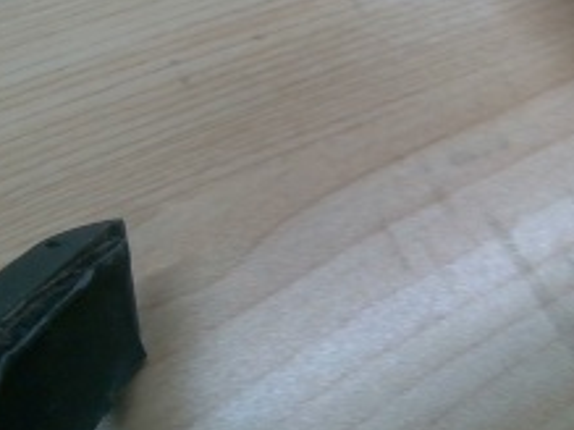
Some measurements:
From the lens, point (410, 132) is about 11.3 cm away.
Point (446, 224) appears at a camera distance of 10.4 cm.
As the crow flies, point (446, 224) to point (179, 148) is 5.5 cm.
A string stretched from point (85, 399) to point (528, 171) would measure 8.5 cm.
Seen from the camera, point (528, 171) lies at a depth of 10.6 cm.
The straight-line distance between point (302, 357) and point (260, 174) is 3.7 cm.
